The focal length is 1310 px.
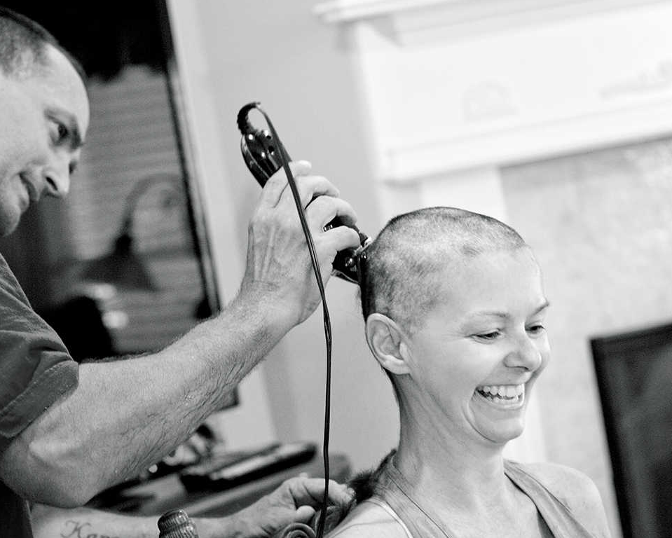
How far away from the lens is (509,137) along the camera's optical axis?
2.89 meters

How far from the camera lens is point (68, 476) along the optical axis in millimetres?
1106

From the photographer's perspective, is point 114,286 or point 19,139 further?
point 114,286

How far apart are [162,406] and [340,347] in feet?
5.85

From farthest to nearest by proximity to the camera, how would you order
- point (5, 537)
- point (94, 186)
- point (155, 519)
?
1. point (94, 186)
2. point (155, 519)
3. point (5, 537)

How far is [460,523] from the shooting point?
1.39 meters

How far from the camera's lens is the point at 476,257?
1.40 metres

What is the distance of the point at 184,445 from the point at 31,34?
4.45 feet

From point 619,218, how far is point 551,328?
0.99ft

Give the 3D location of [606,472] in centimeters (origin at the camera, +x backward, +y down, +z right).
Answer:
(-306, 47, 63)

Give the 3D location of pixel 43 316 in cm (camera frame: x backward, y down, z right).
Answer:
(-251, 9, -57)

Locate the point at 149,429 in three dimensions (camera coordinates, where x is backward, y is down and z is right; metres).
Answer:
(-1.15, 0.14, -0.16)

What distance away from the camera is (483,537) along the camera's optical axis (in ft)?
4.56

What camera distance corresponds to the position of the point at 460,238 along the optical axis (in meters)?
1.41

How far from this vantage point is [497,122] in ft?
9.45

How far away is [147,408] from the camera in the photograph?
114 cm

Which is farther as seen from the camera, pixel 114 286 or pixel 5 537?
pixel 114 286

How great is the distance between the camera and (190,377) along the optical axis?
1172 mm

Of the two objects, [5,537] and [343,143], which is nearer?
[5,537]

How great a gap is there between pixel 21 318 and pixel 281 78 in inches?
75.3

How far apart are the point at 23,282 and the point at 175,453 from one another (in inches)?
18.7

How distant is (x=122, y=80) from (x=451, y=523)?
1.51 m

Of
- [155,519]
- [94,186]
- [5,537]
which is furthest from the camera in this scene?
[94,186]
